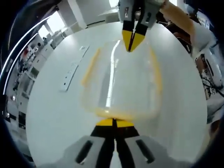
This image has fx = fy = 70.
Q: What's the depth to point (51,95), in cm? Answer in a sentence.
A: Point (51,95) is at a depth of 24.7 cm.
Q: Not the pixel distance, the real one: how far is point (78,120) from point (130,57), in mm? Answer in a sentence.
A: Point (78,120) and point (130,57) sit about 276 mm from each other.
